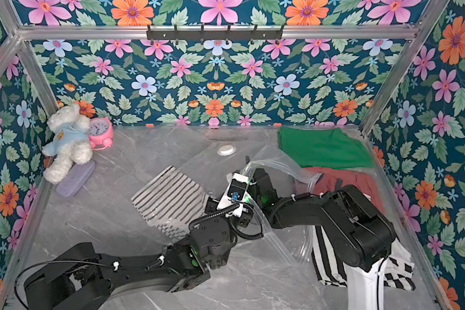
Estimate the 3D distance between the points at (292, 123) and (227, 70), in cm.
36.3
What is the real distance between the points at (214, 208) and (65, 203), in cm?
56.1
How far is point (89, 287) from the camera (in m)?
0.44
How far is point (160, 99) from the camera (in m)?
1.16
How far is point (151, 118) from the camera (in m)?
1.23
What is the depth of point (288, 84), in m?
1.12
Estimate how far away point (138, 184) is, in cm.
107.0
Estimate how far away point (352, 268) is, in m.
0.56
